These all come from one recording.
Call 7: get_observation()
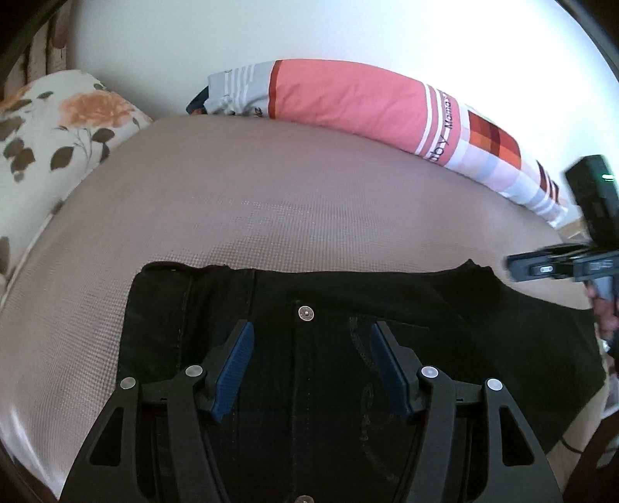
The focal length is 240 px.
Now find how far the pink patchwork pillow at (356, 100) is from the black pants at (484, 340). About 411 millimetres
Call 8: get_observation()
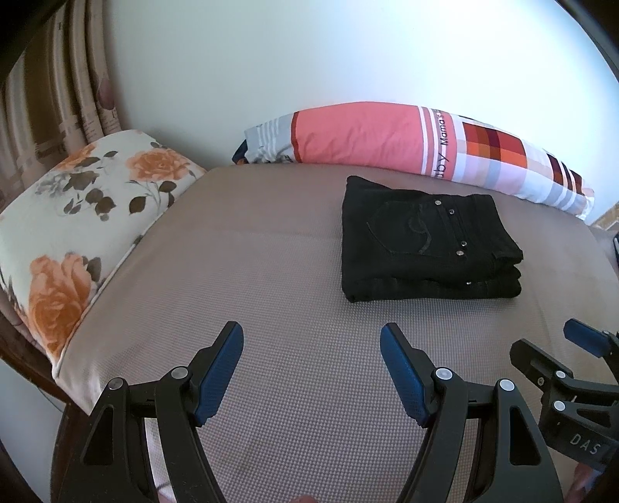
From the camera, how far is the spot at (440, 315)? About 239 millimetres
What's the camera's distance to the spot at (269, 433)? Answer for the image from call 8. About 170 millimetres
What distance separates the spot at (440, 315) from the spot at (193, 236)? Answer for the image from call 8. About 390 millimetres
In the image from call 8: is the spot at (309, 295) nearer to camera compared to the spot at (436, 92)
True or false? True
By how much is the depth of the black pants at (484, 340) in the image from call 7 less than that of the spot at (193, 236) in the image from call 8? 208 millimetres
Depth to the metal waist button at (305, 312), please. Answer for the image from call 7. About 137 millimetres
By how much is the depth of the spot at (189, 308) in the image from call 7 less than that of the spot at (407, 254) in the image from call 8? 161 millimetres
